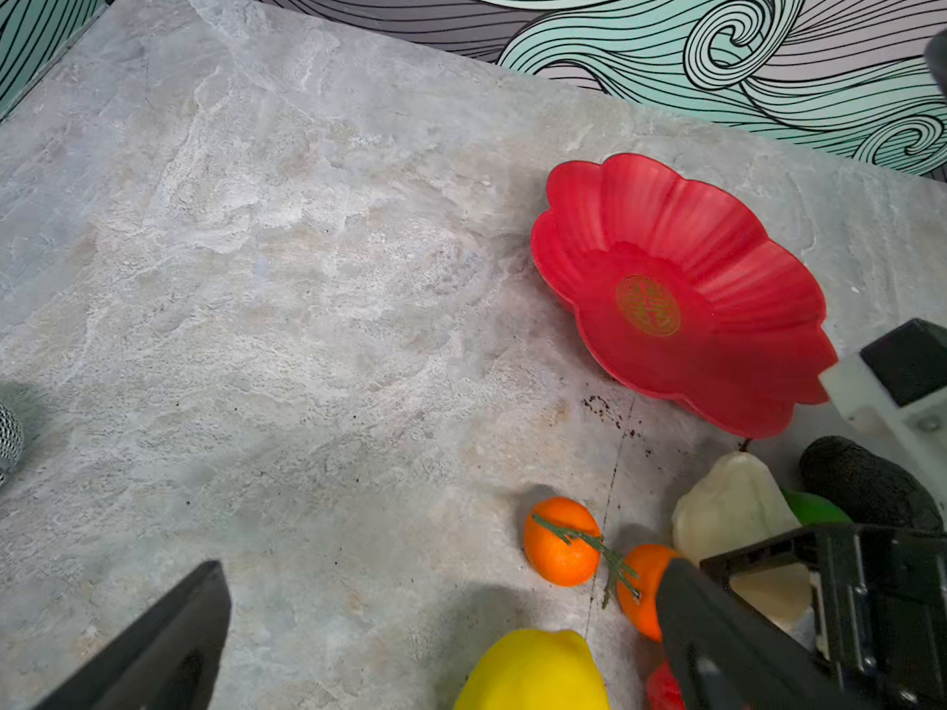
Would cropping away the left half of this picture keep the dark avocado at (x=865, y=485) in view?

Yes

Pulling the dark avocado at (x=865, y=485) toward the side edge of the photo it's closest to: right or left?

Right

